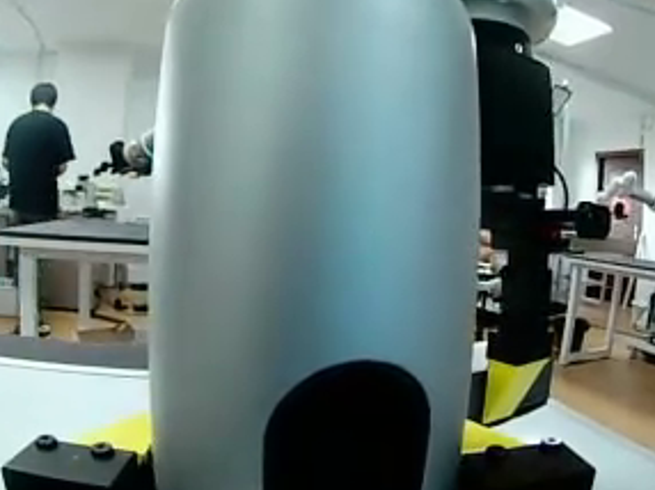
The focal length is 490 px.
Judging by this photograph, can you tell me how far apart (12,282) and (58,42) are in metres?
2.729

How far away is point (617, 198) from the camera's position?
9.516 ft

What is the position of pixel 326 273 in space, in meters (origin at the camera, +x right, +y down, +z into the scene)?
(0.000, 0.004, 0.067)

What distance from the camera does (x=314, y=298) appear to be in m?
0.067

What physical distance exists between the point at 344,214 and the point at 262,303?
0.67 inches

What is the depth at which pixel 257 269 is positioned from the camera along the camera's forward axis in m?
0.067

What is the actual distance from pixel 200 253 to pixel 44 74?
17.521 ft

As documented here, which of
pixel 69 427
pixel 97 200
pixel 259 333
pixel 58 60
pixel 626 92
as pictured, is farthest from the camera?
pixel 626 92

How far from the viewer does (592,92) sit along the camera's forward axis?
503.3 centimetres

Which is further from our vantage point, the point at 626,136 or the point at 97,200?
the point at 626,136

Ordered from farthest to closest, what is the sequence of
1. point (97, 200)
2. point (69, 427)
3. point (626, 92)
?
point (626, 92) > point (97, 200) > point (69, 427)

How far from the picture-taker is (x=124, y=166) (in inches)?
64.01

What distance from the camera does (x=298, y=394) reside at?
66mm

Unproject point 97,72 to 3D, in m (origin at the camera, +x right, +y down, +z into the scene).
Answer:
(-2.341, -1.777, 4.340)

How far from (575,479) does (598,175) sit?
243.15 inches

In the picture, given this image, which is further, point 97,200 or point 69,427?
point 97,200

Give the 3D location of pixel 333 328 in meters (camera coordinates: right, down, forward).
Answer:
(0.001, 0.012, 0.067)

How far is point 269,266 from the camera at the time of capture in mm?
67

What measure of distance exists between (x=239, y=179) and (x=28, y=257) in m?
1.535

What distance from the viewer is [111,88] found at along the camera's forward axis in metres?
4.394

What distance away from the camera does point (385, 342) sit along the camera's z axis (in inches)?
2.71

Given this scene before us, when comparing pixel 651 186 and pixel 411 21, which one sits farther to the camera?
pixel 651 186

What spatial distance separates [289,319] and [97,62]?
5215 mm
